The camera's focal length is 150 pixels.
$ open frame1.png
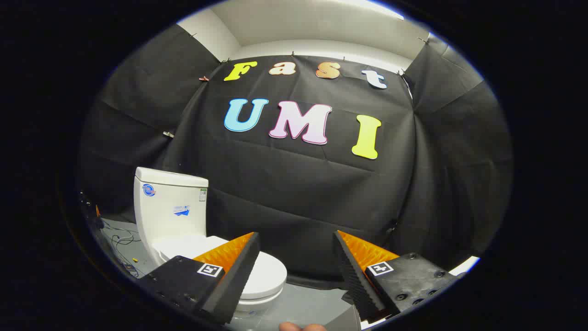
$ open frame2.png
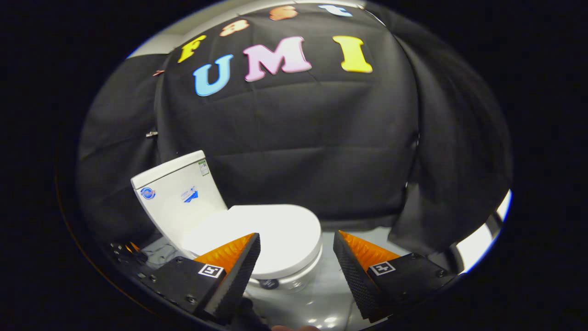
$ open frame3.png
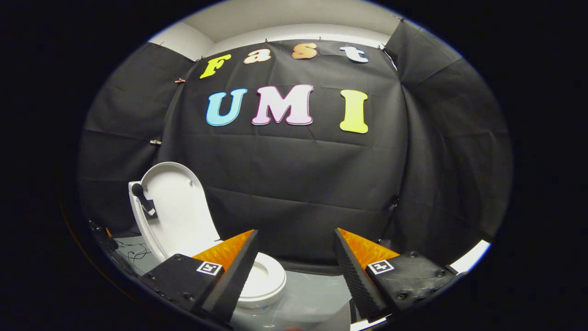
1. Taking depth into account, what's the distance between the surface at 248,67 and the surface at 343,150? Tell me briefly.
It comes to 42.6 inches.
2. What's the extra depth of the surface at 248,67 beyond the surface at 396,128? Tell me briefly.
The gap is 7.9 inches.
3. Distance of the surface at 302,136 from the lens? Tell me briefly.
Somewhere near 31.0 inches.
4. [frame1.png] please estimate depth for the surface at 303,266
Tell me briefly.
Maybe 27.2 inches.
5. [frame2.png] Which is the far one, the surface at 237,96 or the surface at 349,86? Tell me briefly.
The surface at 237,96 is more distant.
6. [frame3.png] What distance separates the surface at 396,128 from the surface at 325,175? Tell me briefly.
approx 20.8 inches
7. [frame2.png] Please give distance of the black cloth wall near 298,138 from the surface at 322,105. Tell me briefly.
approx 8.5 inches
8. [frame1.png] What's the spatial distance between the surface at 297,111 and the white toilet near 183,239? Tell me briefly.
Close to 41.2 inches.
